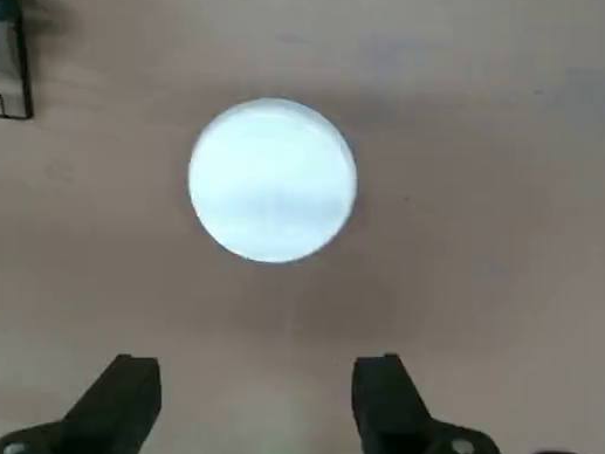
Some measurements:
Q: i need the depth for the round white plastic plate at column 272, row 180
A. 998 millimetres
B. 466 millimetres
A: B. 466 millimetres
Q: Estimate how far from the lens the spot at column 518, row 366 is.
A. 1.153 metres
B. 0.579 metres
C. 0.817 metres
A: B. 0.579 metres
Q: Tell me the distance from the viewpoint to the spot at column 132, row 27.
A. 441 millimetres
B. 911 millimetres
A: A. 441 millimetres
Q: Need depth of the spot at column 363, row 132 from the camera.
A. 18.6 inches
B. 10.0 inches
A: A. 18.6 inches
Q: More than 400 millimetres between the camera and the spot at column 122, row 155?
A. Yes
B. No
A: A. Yes
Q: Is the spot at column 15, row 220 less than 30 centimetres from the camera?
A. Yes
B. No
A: B. No
